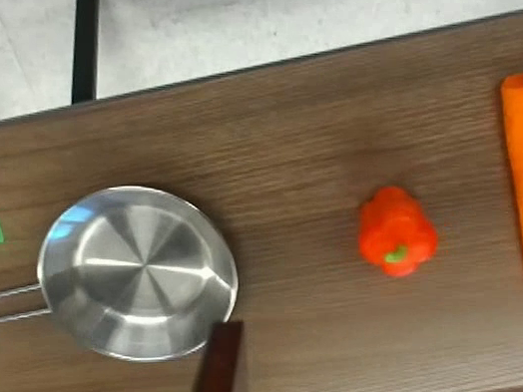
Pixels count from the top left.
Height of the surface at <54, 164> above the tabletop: 0.0 inches
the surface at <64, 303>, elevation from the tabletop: 0.8 inches
